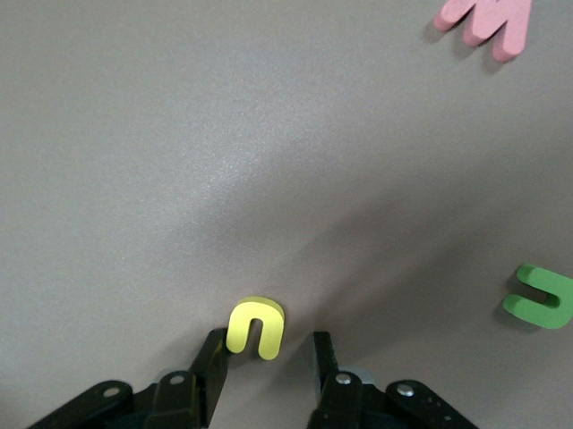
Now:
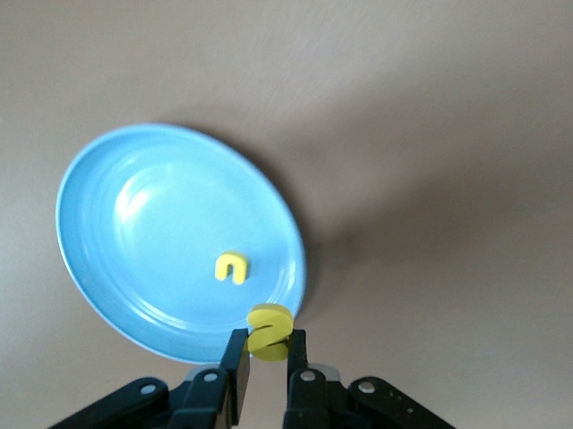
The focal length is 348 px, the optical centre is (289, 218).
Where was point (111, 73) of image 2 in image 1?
out of view
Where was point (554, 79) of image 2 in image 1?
[240, 238]
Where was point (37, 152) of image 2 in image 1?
out of view
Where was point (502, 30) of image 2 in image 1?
[160, 192]
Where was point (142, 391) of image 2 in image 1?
on the gripper
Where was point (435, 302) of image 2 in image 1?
out of view
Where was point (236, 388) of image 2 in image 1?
on the gripper
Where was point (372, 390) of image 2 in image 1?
on the gripper
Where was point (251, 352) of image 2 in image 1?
on the gripper
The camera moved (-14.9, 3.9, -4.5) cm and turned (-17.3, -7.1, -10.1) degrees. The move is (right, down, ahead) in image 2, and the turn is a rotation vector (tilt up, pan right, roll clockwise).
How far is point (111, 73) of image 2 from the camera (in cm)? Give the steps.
Match in image 1: out of view, so can't triangulate
Depth by eye: about 24.1 cm
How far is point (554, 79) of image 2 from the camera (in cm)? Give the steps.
Match in image 1: (240, 238)
Lens distortion: small
Without the rotation = (240, 238) rotated by (17.3, 7.1, 10.1) degrees = (289, 127)
Shift in x = 289 - 554 = -265 px
Pixels from centre = 289 - 289 = 0 px
Depth = (focal length * move right - pixels from centre * move ahead) / shift = (348 * (-14.9) - 0 * (-4.5)) / (-265) = (-5185.2 - 0) / (-265) = -5185.2 / (-265) = 19.6 cm
